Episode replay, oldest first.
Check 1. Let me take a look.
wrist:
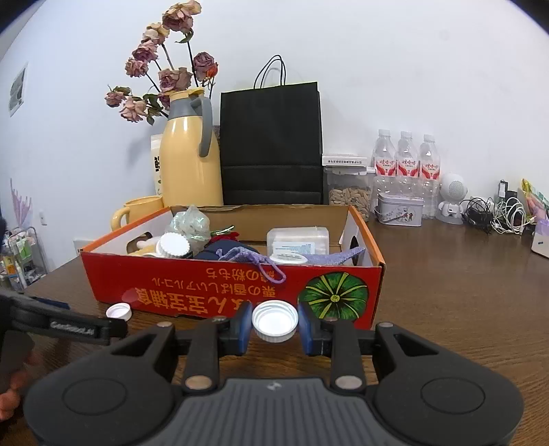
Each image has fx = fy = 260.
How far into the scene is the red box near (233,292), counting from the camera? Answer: approximately 21.6 centimeters
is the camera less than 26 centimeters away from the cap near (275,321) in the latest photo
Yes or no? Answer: yes
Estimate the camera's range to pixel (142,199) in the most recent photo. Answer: approximately 56.4 centimeters
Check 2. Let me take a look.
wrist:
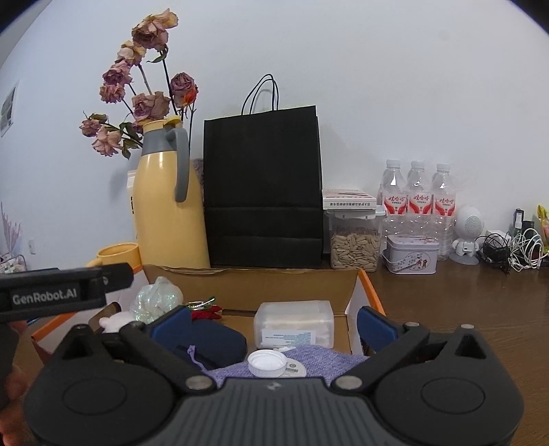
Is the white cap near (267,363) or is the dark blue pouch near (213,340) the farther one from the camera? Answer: the dark blue pouch
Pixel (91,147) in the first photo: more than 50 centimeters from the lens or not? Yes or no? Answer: yes
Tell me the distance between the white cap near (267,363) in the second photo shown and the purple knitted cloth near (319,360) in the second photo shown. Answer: approximately 4.5 centimeters
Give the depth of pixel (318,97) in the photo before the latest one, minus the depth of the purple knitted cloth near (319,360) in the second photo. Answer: 30.4 centimeters
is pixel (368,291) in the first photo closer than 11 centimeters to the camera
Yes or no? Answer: no
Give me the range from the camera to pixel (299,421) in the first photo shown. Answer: approximately 4.3 centimeters
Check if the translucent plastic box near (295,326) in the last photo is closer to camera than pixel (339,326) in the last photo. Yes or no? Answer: yes
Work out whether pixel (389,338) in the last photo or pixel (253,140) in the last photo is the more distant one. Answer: pixel (253,140) in the last photo
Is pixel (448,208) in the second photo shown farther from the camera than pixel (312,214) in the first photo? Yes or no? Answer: yes
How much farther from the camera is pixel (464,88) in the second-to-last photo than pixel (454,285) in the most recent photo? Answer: 8.0 centimeters
